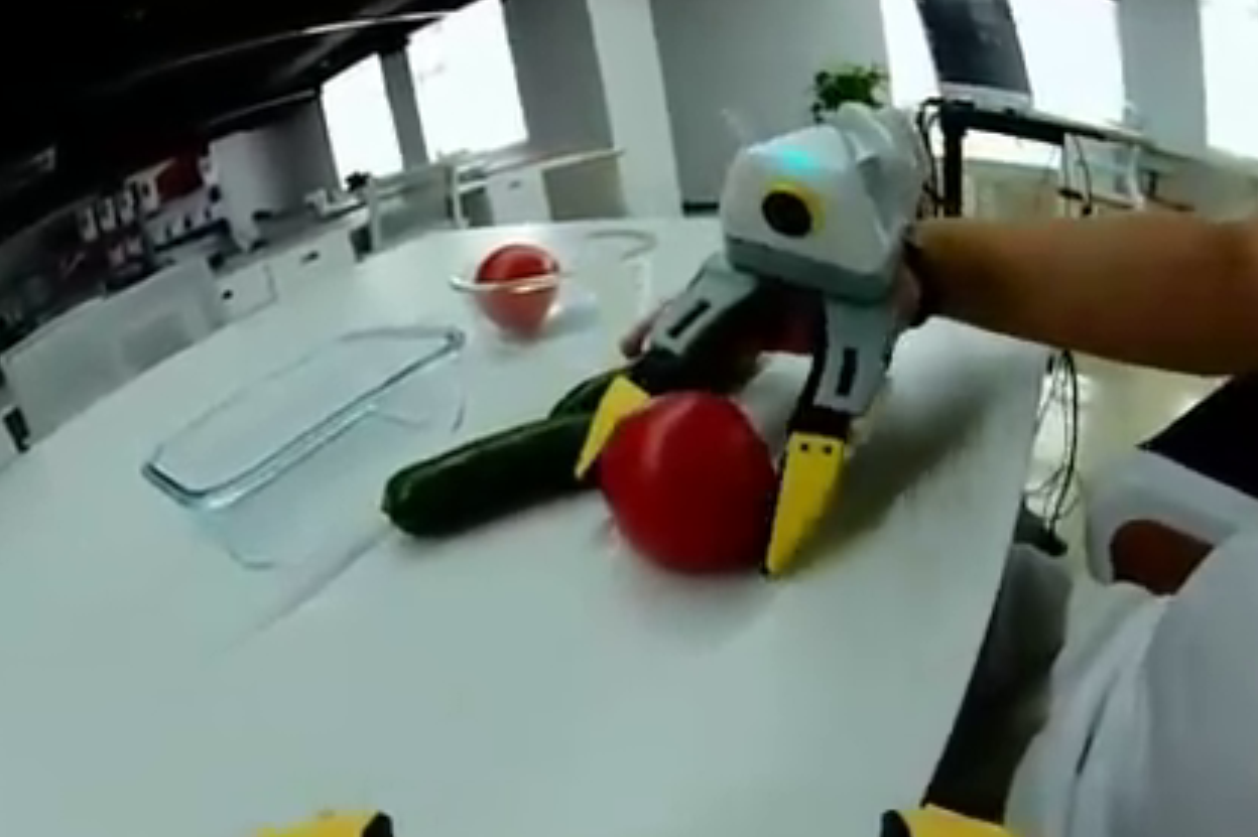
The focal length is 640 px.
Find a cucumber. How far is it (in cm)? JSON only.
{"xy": [503, 472], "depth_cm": 29.4}
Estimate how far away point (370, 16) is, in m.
4.282
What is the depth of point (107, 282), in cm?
429.2
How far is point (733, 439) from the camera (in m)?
0.230
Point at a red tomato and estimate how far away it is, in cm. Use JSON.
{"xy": [684, 466], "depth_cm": 22.3}
